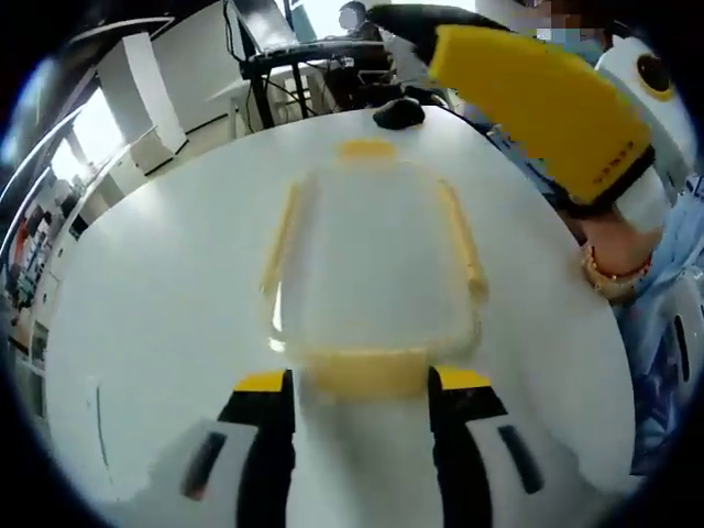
If I'm looking through this camera, how far away is the storage box @ (x=372, y=274)? (in centimetres) Leave out the unit.
16.3

does point (x=227, y=311) sit closer to the lens than point (x=432, y=362) does
True or false?
false

Which is the far one, point (x=386, y=349) or point (x=342, y=206)?
point (x=342, y=206)

Give the depth of point (x=360, y=332) relative to the camera. (in centimetres) Leave out the unit.
14.0

What's the depth of point (x=333, y=396) in this frame? (in centimetres) Leave out the unit.
11.8

Let me know whether point (x=314, y=259) is farther from the camera than 10 centimeters. True or false?
true

